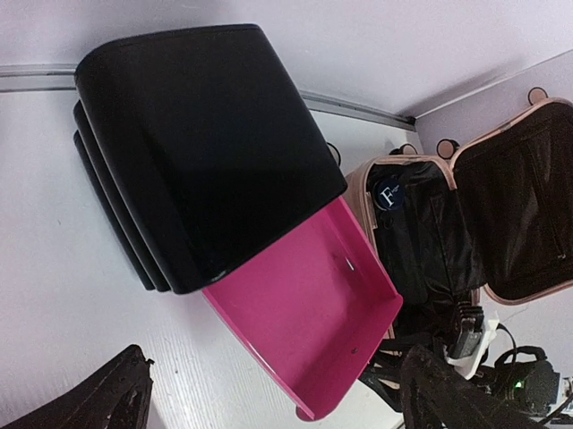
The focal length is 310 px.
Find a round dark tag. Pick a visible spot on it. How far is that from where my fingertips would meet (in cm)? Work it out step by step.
Where the fingertips would meet: at (276, 367), depth ≈ 9.3 cm
Round dark tag: at (389, 197), depth ≈ 57.0 cm
Ahead = object depth - fingertip depth = 57.0 - 9.3 = 47.7 cm
Right of the fingertips ≈ 21.3 cm
Down from the fingertips ≈ -7.8 cm
Distance = √(ahead² + right² + down²) = √(47.7² + 21.3² + (-7.8)²) = 52.8 cm
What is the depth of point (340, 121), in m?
0.609
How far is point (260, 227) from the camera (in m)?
0.215
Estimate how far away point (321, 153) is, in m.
0.272
